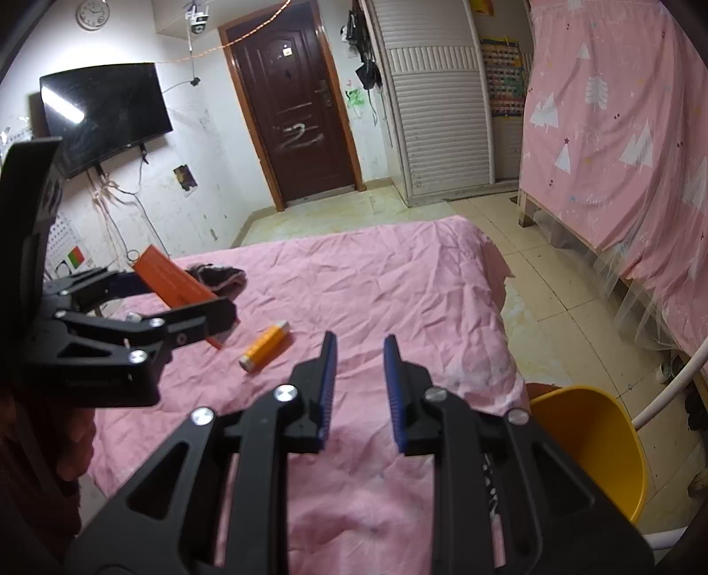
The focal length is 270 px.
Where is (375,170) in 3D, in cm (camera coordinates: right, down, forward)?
(15.6, -104.2, 249.0)

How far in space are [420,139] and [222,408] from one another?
1.986 meters

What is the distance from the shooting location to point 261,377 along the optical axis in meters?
0.198

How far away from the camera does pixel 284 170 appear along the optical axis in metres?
2.423

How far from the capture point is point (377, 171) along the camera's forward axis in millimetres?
2498

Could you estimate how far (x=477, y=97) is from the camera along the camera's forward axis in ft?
4.994

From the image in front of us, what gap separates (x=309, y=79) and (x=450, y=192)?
5.221ft

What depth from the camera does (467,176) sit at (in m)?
1.927

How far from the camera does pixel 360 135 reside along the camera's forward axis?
2245 millimetres

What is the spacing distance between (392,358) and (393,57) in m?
1.970

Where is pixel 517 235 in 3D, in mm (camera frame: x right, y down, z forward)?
(1005, -271, 1499)

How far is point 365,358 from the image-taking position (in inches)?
7.80

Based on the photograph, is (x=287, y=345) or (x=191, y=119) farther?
(x=191, y=119)

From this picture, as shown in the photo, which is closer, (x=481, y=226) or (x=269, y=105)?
(x=481, y=226)

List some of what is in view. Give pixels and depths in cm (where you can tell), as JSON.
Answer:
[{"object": "yellow bin", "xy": [593, 442]}, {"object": "brown door", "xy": [292, 115], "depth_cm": 211.1}, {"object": "orange-yellow tube", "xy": [264, 347], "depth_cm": 21.7}]

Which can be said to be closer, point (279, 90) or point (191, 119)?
point (191, 119)

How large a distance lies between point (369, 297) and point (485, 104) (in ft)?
6.774

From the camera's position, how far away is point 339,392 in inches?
7.00
